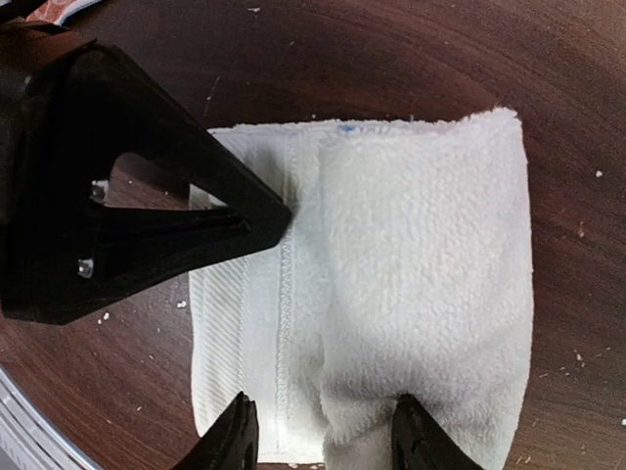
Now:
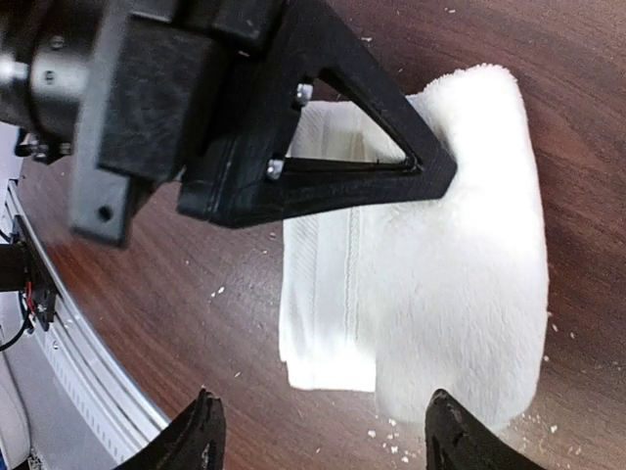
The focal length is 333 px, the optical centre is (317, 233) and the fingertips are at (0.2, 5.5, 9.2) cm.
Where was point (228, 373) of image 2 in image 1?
[130, 407]
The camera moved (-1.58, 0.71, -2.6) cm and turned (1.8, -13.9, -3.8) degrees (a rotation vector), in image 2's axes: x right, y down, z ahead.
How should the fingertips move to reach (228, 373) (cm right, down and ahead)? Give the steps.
Same point in image 1: (130, 407)
Lens distortion: too large to triangulate
Estimated depth ≈ 18.5 cm
Right of the camera ≈ -5.4 cm
Down from the camera ≈ 8.5 cm
From the fingertips = (right, down, depth) - fingertips = (-5.4, 8.5, 18.5) - (0.2, 5.5, 9.2) = (-5.6, 3.0, 9.3) cm
Between the fingers? no
